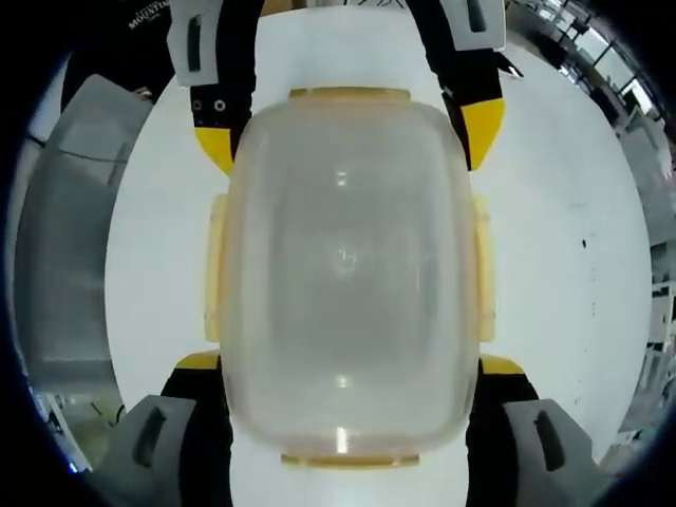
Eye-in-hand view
Prompt: Tell me the distance from the viewpoint to the spot at pixel (170, 292). Use cm. Format: JSON
Response: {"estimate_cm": 14.7}

Prompt: Estimate the camera's range to the spot at pixel (311, 73). Use cm. Format: JSON
Response: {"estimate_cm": 17.7}

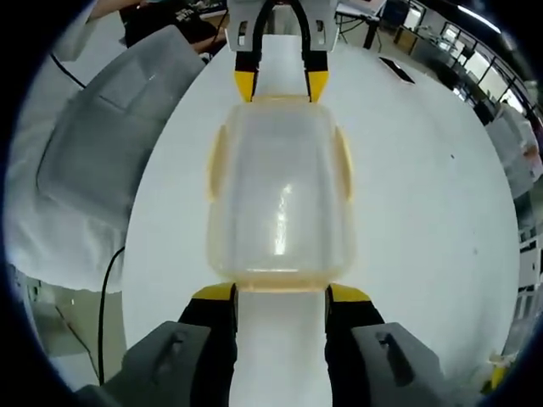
Prompt: Tell me the distance from the viewpoint to the spot at pixel (153, 180). Use cm. Format: JSON
Response: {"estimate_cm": 21.6}

Prompt: Estimate the camera's range to the spot at pixel (130, 142). Use cm. Format: JSON
Response: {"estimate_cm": 22.0}

